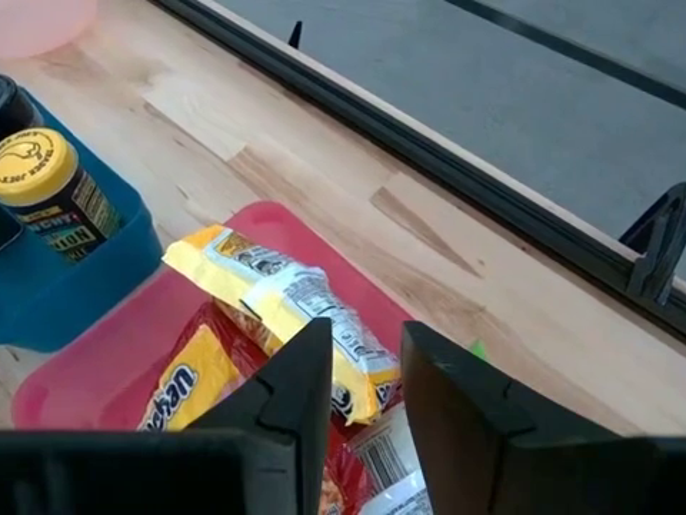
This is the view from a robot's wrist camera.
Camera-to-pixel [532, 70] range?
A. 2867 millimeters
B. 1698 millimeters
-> B. 1698 millimeters
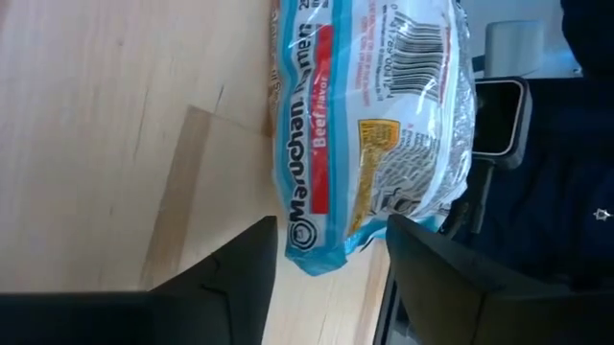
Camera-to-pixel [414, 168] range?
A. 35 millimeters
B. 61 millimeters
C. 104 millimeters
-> C. 104 millimeters
